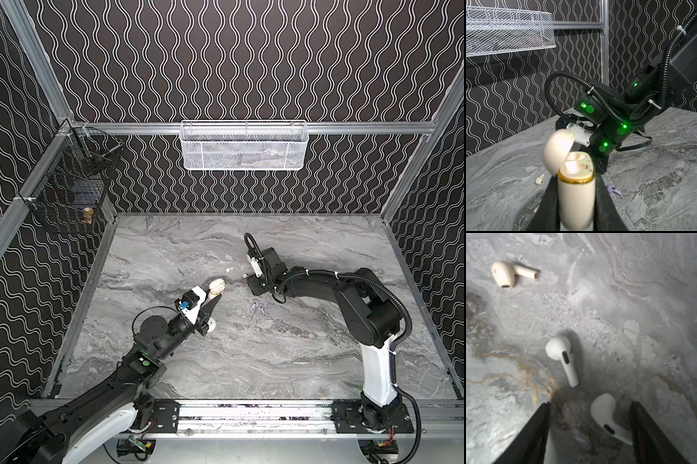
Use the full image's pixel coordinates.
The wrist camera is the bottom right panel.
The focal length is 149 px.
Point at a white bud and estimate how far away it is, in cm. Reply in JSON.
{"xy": [603, 414], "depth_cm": 9.2}
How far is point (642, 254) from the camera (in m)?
0.118
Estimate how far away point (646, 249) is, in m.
0.119
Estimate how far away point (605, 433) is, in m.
0.097
